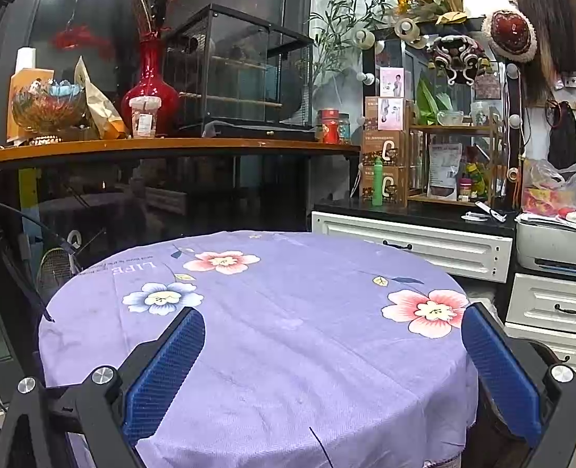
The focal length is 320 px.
Question: How far do you reckon the surface at (209, 228) is from the surface at (316, 39)? No need to be exact.
Answer: Around 1.33 m.

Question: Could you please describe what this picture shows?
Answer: A gripper with two blue-padded fingers faces a round table with a floral purple cloth, with a red vase, a glass case, shelves and white drawers behind it.

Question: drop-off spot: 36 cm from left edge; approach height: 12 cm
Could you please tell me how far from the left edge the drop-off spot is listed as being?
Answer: 36 cm

Question: Where along the depth axis is the surface at (316, 39), counting from the camera? No need to be exact.
Answer: It's 1.53 m away.

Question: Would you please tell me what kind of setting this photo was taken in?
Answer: It appears to be a cluttered indoor room in a home.

Question: How far does the desk at (280, 336) sit from the surface at (533, 125)? No need to be exact.
Answer: Estimated: 1.27 m.

